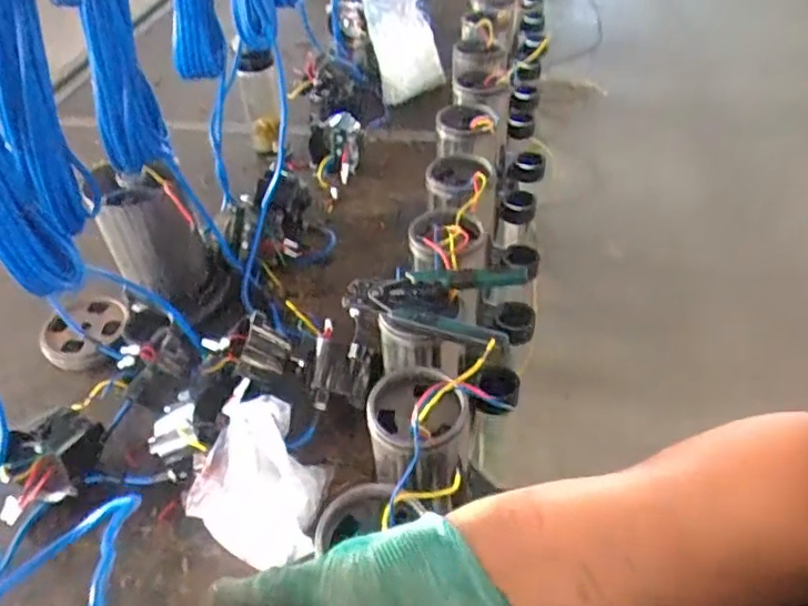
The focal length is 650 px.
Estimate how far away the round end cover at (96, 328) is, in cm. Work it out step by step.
Edge pixels: (39, 333), (123, 333)
True span ≈ 11.5 cm
Span in pixels = 123 - 39 = 84 px
Depth = focal length × true span / span in pixels = 650 × 11.5 / 84 = 89.0 cm
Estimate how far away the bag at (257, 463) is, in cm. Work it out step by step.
Edge pixels: (290, 405), (226, 550)
True span ≈ 16.3 cm
Span in pixels = √((290 - 226)² + (550 - 405)²) = 158 px
Depth = focal length × true span / span in pixels = 650 × 16.3 / 158 = 67.1 cm
